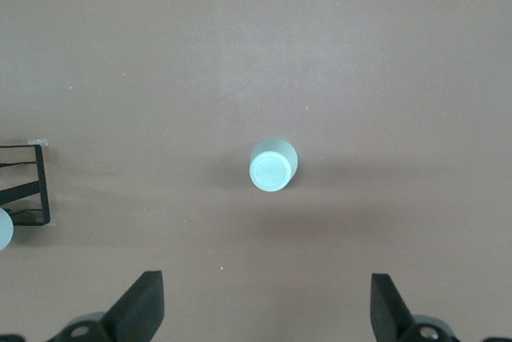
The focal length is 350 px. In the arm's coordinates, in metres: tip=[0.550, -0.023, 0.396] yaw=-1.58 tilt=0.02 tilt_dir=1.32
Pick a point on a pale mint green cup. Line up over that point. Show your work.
Pale mint green cup: pixel (272, 168)
Spot straight below the gripper: (289, 170)
Error right in the image ~ -0.022 m
Error up in the image ~ 0.004 m
Image right, in the arm's axes = (cos(yaw), sin(yaw)) = (cos(-1.58), sin(-1.58)) = (-0.009, -1.000)
Image up, in the arm's axes = (-sin(yaw), cos(yaw)) = (1.000, -0.009)
Move = error right * image right + error up * image up = -0.022 * (-0.009, -1.000) + 0.004 * (1.000, -0.009) = (0.004, 0.022) m
New position = tip + move = (0.550, -0.023) + (0.004, 0.022) = (0.554, -0.001) m
Length of the move = sqrt(0.004**2 + 0.022**2) = 0.022 m
Lined up before the move (within 0.02 m)? 0.022 >= 0.02, so no
